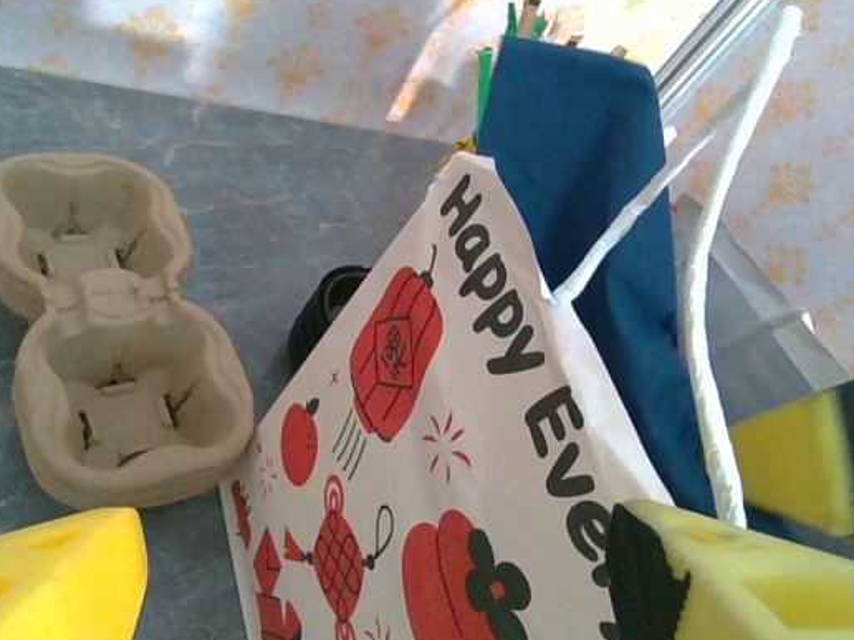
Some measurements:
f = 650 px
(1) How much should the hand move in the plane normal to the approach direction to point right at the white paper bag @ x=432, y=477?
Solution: Right: 18mm and down: 64mm
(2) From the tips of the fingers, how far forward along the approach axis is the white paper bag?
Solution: 86mm
